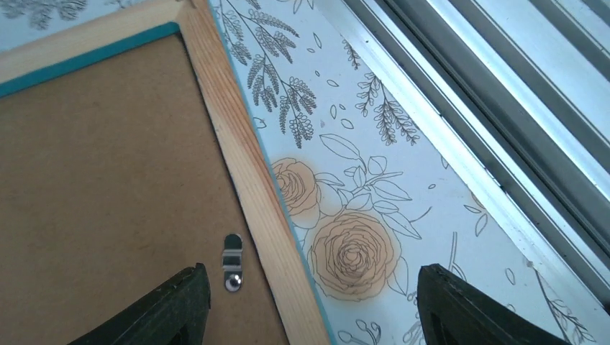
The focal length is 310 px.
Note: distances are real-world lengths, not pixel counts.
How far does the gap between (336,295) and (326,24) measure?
129 millimetres

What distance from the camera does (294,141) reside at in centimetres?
14.5

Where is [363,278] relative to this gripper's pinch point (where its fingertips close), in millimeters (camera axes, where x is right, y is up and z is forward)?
(23, -12, 39)

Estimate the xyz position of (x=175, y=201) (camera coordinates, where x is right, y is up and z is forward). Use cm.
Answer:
(-5.8, -1.3, 13.8)

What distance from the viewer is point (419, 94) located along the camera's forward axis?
16.0 centimetres

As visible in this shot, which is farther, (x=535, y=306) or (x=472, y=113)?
(x=472, y=113)

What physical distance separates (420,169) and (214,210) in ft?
0.308

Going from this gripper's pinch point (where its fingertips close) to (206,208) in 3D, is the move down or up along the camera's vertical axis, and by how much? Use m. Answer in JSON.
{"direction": "up", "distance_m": 0.018}

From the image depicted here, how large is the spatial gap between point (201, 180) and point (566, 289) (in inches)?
6.85

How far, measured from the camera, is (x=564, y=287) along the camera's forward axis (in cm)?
13.1

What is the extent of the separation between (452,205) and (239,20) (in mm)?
136

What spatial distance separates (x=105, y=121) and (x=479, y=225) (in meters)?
0.176

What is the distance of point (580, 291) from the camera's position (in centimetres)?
14.1

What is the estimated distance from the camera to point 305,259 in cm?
13.6

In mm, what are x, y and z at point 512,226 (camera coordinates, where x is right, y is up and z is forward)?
(101, -27, 151)

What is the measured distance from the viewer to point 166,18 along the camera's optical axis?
0.147 meters

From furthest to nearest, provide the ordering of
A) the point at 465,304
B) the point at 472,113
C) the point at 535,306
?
1. the point at 472,113
2. the point at 535,306
3. the point at 465,304

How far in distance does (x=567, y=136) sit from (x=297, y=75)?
0.126m

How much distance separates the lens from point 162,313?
0.224 feet

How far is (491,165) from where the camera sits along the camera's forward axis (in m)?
0.158

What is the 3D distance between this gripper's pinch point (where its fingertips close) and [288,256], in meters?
0.038

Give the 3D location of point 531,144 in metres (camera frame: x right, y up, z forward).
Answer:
(0.109, 0.013, 0.149)

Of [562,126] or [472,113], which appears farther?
[472,113]

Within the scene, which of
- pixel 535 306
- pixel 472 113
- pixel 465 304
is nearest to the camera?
pixel 465 304

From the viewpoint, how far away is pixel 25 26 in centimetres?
16.0

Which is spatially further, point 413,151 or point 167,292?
point 413,151

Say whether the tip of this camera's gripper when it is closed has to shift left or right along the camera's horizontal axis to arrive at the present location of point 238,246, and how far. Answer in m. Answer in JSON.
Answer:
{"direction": "left", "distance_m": 0.031}
